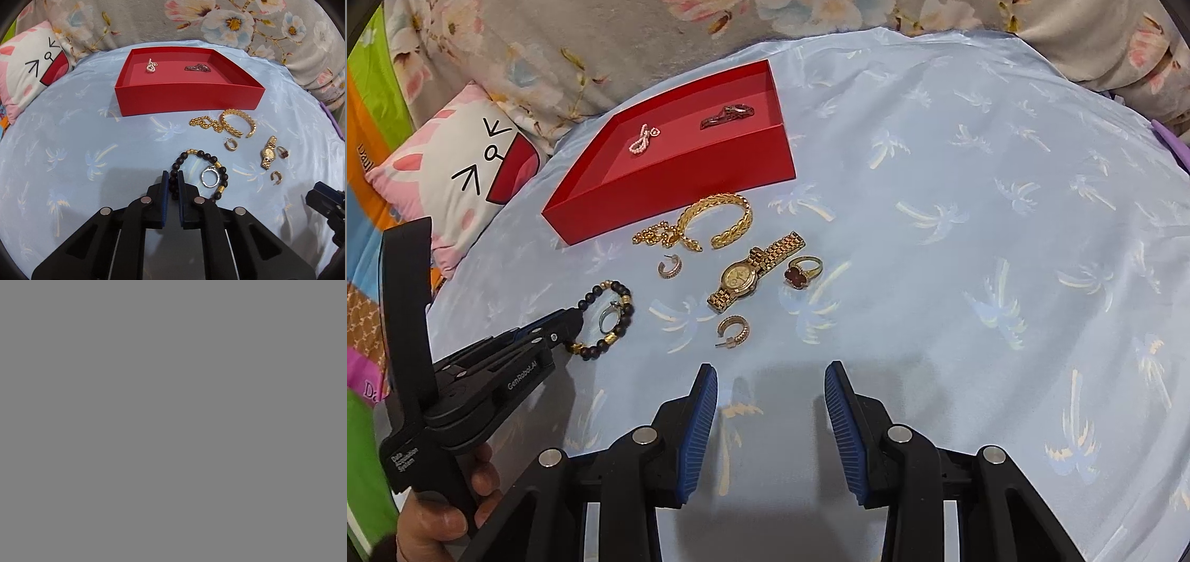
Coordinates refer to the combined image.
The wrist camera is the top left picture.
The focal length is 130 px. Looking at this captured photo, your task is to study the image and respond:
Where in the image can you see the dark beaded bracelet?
(195, 170)

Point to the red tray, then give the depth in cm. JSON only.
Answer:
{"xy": [189, 101], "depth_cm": 18.2}

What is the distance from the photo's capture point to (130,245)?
4.3 cm

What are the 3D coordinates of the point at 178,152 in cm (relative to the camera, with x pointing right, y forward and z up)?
(0.7, 15.0, -1.4)

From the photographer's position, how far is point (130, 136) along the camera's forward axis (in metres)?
0.16

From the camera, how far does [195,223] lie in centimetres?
6.5

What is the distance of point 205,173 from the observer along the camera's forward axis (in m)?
0.14

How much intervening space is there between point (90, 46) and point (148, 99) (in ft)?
1.62

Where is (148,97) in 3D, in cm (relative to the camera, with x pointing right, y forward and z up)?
(-3.2, 16.5, 5.6)

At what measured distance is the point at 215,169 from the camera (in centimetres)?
13.7

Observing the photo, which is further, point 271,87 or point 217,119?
point 271,87

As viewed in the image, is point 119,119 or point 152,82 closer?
point 119,119

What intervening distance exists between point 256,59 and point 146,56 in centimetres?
46.8

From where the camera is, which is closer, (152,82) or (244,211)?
(244,211)

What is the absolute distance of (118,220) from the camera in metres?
0.06

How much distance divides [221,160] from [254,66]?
410mm

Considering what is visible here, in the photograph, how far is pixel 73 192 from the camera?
10.7 cm

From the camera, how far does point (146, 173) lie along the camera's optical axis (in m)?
0.13

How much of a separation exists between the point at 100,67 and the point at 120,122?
0.27 m
